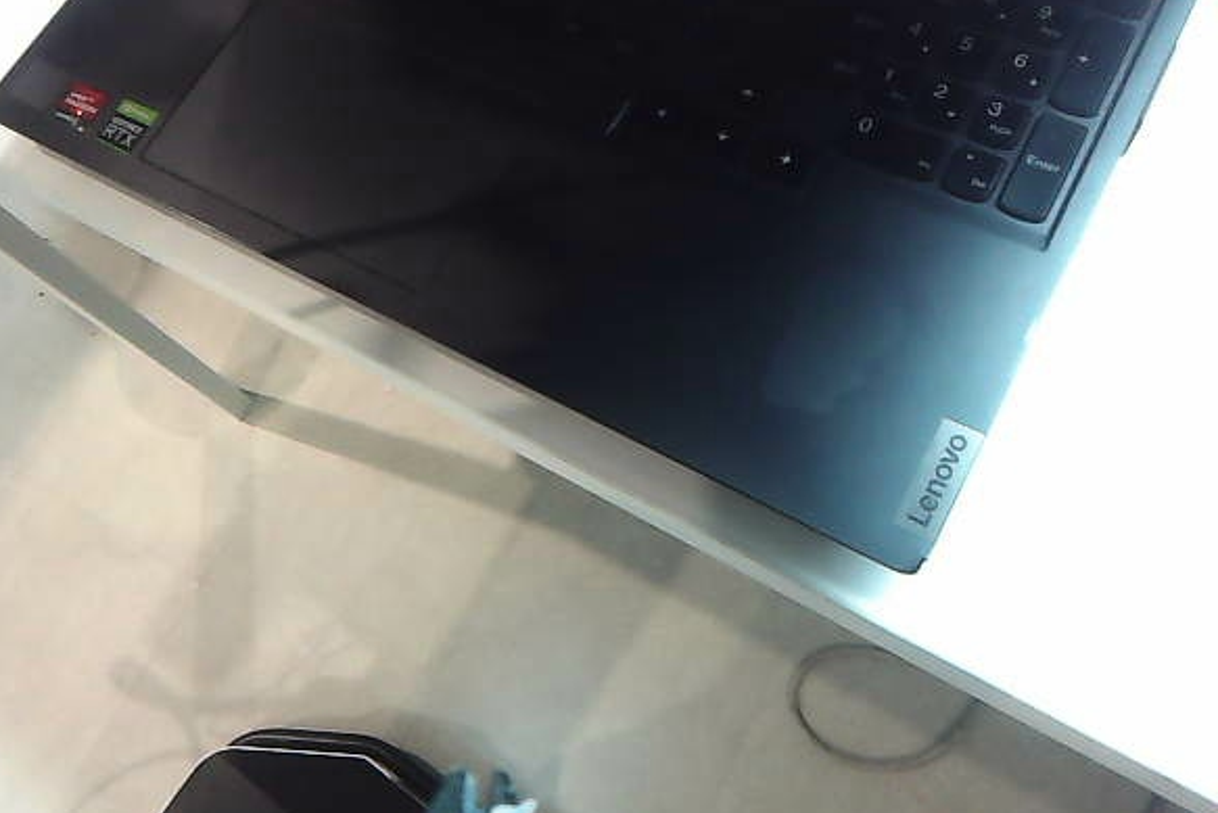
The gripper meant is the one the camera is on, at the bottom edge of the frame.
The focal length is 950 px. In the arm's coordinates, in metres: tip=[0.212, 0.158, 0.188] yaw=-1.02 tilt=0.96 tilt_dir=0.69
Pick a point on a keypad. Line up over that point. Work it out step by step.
Keypad: pixel (968, 95)
Spot straight below the gripper: (739, 808)
Error right in the image ~ 0.098 m
Error up in the image ~ 0.191 m
Image right, in the arm's axes = (cos(yaw), sin(yaw)) = (cos(-1.02), sin(-1.02)) = (0.523, -0.852)
Image up, in the arm's axes = (-sin(yaw), cos(yaw)) = (0.852, 0.523)
Move = error right * image right + error up * image up = 0.098 * (0.523, -0.852) + 0.191 * (0.852, 0.523) = (0.214, 0.016) m
Goal = tip + move = (0.212, 0.158) + (0.214, 0.016) = (0.426, 0.174) m
Distance to move = sqrt(0.214**2 + 0.016**2) = 0.215 m
Lined up before moving (within 0.02 m)? 0.215 >= 0.02, so no
